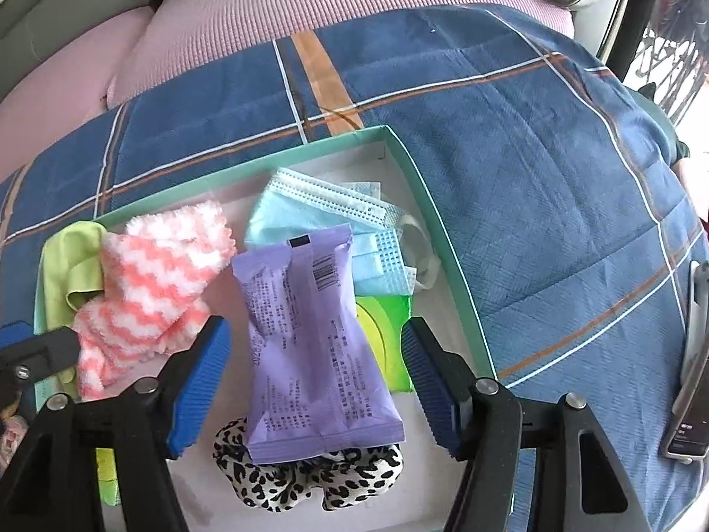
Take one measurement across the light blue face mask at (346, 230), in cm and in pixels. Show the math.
Real span ≈ 10.9 cm
Edges: (261, 194), (438, 269)
Span in the image = sqrt((438 - 261)^2 + (269 - 194)^2) = 192 px
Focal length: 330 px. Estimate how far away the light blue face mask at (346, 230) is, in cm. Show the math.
Distance from the camera = focal length * real span / span in the image = 330 * 10.9 / 192 = 18.7 cm
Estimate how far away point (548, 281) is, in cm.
15.1
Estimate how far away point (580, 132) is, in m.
0.175
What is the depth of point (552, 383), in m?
0.129
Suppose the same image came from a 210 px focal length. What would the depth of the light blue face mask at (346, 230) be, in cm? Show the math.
Distance from the camera = focal length * real span / span in the image = 210 * 10.9 / 192 = 11.9 cm
